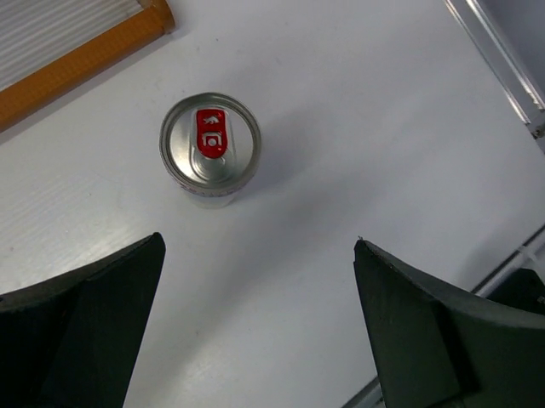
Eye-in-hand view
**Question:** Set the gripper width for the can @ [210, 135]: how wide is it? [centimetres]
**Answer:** 5.1 centimetres

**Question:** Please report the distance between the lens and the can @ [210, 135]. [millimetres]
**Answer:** 166 millimetres

